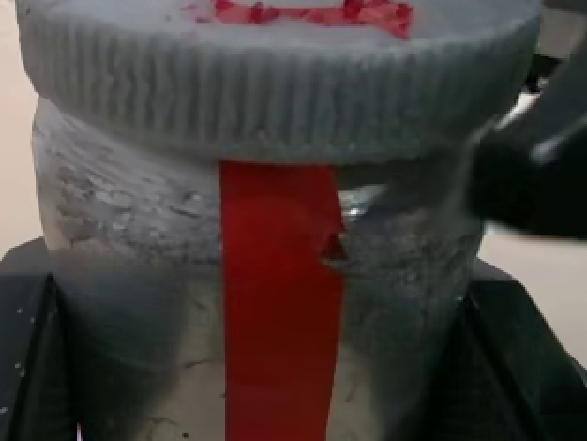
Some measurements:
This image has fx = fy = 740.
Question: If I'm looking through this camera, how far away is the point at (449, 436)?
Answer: 0.077 meters

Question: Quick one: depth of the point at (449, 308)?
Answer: 0.072 meters

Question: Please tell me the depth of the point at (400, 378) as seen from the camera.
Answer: 0.071 meters

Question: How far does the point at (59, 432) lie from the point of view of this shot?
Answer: 0.071 meters

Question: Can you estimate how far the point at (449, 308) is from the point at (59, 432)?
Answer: 0.040 meters

